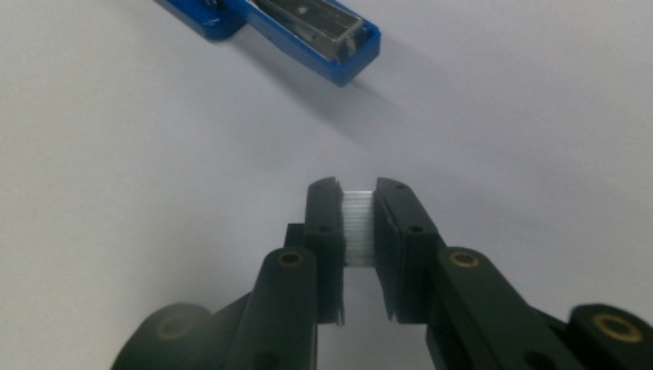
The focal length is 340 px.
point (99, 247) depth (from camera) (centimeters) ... 14.8
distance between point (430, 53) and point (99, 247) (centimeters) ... 17.5
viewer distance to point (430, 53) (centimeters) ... 15.8
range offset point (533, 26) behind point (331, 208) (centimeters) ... 7.3
